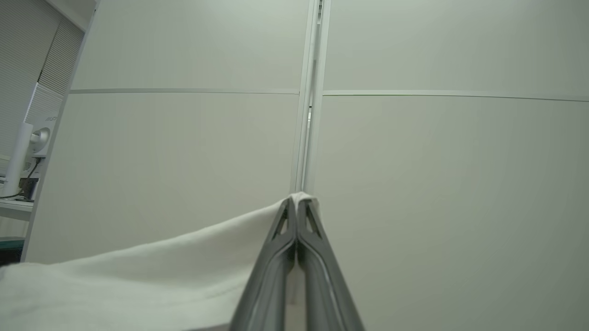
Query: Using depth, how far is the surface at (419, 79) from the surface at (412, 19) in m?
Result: 0.216
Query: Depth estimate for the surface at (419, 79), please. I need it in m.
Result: 0.694
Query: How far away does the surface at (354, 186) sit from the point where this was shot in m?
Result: 0.683
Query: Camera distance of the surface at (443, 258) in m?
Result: 0.608
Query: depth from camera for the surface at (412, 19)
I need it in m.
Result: 0.725
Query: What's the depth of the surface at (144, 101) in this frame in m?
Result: 0.849
